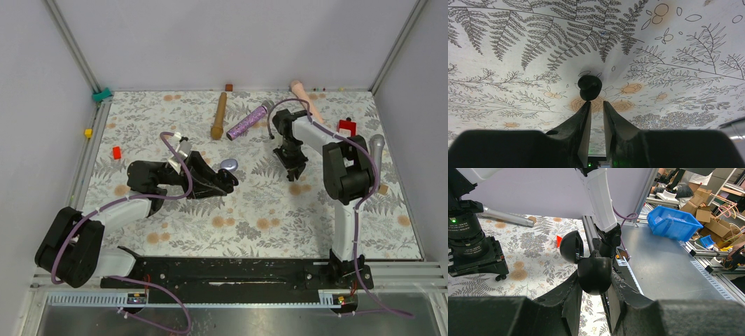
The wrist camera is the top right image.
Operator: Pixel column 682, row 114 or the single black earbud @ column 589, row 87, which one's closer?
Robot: the single black earbud @ column 589, row 87
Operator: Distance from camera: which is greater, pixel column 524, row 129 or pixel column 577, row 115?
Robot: pixel column 524, row 129
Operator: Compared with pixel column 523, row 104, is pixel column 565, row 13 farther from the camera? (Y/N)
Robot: N
